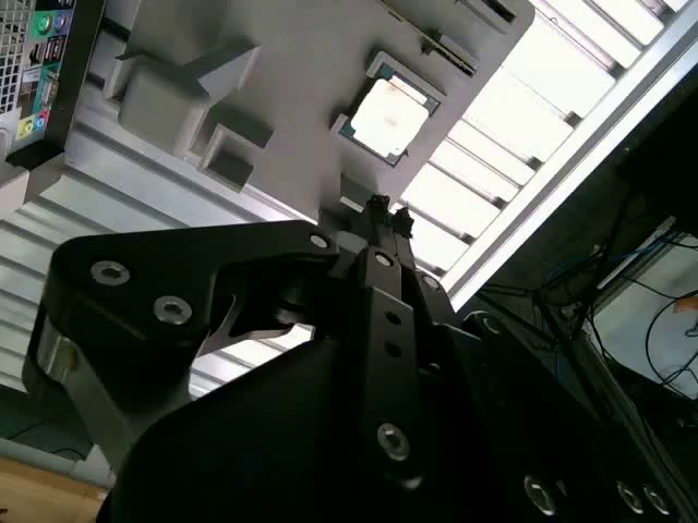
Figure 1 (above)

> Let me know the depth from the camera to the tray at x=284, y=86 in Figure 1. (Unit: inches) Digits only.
11.8
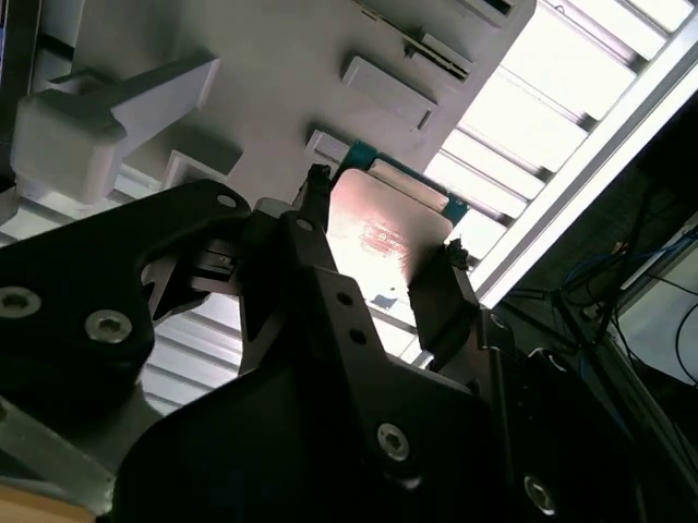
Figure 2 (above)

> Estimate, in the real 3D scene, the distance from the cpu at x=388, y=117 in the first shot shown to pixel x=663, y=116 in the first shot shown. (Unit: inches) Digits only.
46.6
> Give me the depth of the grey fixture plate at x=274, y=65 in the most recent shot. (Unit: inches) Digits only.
9.9
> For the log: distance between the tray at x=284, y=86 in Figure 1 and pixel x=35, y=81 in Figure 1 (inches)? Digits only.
6.1
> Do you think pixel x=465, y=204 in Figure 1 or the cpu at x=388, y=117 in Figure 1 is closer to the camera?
cpu at x=388, y=117 in Figure 1
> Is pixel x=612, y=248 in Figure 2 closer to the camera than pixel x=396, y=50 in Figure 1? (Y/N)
N
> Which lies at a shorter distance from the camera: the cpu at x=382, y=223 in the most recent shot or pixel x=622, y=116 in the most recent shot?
cpu at x=382, y=223 in the most recent shot
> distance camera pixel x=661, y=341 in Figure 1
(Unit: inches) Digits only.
53.3
